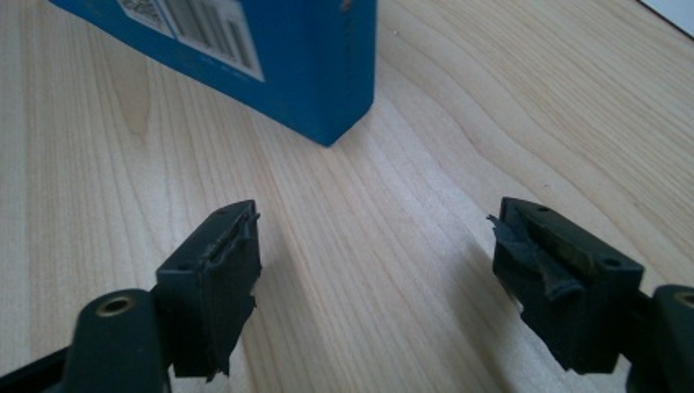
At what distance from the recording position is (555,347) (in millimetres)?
69

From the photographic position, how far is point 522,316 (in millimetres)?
81

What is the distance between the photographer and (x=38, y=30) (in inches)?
6.35

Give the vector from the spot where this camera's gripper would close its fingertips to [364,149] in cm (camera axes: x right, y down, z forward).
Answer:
(-0.3, -2.3, 1.4)

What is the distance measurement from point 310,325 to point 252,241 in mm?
30

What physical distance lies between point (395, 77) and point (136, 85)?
105mm

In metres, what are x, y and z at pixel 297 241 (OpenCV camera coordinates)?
(-0.015, 0.014, 0.109)

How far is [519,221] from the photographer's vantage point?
8.2cm

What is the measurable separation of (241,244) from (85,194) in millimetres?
76

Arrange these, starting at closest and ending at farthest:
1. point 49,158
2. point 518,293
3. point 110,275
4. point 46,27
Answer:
point 518,293
point 110,275
point 49,158
point 46,27

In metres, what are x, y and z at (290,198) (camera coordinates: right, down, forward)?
(-0.018, 0.001, 0.116)

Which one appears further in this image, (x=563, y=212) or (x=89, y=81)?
(x=89, y=81)

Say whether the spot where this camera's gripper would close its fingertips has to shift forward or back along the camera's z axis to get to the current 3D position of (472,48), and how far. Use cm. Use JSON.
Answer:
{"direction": "forward", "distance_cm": 4.0}

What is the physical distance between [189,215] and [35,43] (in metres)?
0.12

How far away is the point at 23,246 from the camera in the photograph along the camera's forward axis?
0.357 feet

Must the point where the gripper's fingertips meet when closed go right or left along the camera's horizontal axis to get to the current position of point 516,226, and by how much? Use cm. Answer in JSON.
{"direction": "right", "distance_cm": 3.1}

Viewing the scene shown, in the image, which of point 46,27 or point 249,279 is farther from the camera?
point 46,27

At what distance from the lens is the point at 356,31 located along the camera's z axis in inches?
3.99

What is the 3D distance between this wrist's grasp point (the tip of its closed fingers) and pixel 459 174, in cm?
3.4

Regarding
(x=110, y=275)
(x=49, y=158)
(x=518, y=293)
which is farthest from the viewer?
(x=49, y=158)

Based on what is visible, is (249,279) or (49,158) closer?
(249,279)

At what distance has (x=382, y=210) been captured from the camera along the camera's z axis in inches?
4.51

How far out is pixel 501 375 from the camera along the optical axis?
91mm

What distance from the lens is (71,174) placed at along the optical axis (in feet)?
0.40

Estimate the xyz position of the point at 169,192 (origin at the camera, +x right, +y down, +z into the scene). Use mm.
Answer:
(-59, -1, 118)

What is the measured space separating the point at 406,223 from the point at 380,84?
0.06m

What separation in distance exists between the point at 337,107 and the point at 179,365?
8.4 centimetres
